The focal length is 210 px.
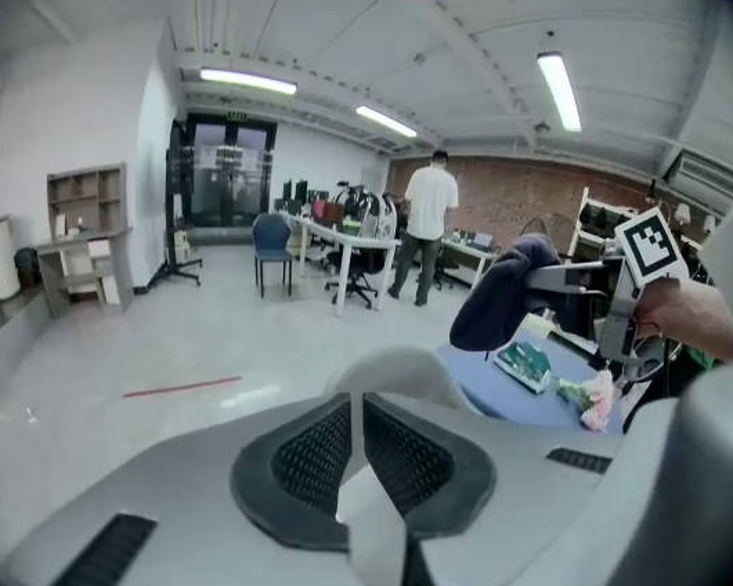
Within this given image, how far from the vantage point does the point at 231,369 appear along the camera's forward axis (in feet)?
3.749

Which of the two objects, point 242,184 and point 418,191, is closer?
point 418,191

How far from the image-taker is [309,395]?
44.62 inches

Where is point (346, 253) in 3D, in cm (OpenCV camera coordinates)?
(-17.4, -34.5, 178.7)

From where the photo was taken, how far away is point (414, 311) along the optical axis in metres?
2.496

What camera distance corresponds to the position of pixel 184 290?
5.991 feet

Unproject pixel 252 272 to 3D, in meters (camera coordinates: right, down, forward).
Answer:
(-1.588, -0.281, 2.659)

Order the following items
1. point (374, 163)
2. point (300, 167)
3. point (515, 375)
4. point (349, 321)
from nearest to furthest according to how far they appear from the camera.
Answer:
point (515, 375), point (349, 321), point (300, 167), point (374, 163)

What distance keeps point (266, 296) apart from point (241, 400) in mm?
1339

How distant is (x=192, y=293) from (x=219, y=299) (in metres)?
0.343

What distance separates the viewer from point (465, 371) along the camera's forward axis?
0.541 m

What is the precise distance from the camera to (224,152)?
3.274 meters

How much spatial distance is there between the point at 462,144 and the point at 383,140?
6.424 ft

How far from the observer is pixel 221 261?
2.840 metres

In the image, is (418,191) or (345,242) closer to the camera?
(345,242)

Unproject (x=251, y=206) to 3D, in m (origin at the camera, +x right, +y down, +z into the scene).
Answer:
(-2.552, -1.936, 4.044)

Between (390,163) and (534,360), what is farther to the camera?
(390,163)

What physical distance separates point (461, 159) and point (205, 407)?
5259mm

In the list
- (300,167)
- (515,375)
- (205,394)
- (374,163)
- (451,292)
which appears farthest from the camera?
(374,163)

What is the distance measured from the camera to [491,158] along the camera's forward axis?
322.6 centimetres

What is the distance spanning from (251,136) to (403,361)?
524.7 centimetres

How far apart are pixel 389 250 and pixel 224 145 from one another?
424.8cm

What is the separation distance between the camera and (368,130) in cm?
372.2
